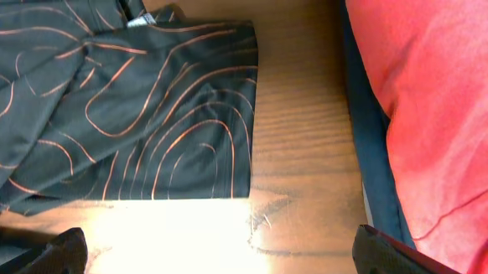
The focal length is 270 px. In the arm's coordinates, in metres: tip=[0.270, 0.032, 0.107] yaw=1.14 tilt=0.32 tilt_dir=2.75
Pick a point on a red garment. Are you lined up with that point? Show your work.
Red garment: pixel (429, 109)
Spot straight below the gripper: (220, 178)
Gap right in the image ≈ 0.131 m
Gap up in the image ≈ 0.053 m
Image right, in the arm's axes = (cos(yaw), sin(yaw)) = (cos(1.14), sin(1.14)) = (0.418, 0.909)
Image up, in the arm's axes = (-sin(yaw), cos(yaw)) = (-0.909, 0.418)
Move = gap right × image right + gap up × image up = 0.131 × (0.418, 0.909) + 0.053 × (-0.909, 0.418) = (0.007, 0.141) m
Target = tip + move = (0.270, 0.032) + (0.007, 0.141) = (0.277, 0.173) m
Distance to move = √(0.007² + 0.141²) = 0.141 m
Lined up (within 0.02 m)? 0.141 ≥ 0.02, so no
